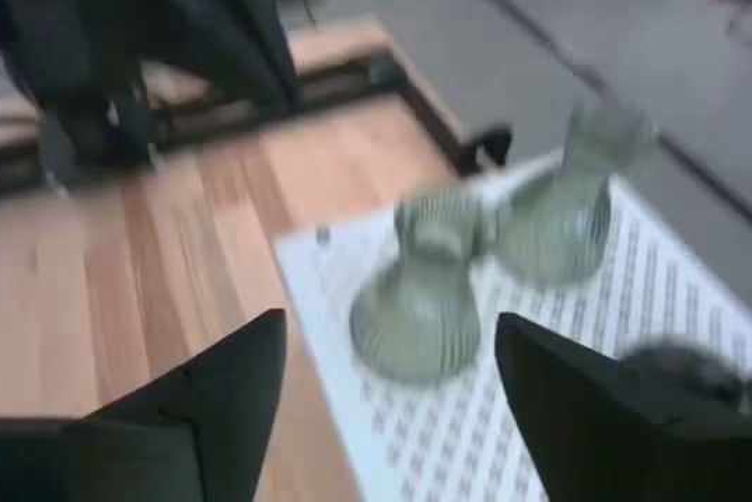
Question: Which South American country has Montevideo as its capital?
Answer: Uruguay has Montevideo as its capital.

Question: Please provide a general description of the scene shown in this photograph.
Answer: A blurry view shows a wooden work surface with a white, patterned sheet lying on it. Two ribbed, greenish, translucent objects with narrow waists stand on the sheet. Dark gripper fingers extend into the view from the bottom, and a grey floor is visible beyond the surface.

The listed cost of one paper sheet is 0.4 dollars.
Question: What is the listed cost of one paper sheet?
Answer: The listed cost of one paper sheet is 0.4 dollars.

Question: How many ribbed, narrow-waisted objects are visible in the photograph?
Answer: Two objects.

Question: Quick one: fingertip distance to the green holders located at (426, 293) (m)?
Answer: That's about 0.105 m.

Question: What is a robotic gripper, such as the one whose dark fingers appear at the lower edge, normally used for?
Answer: It is normally used for grasping and holding objects.

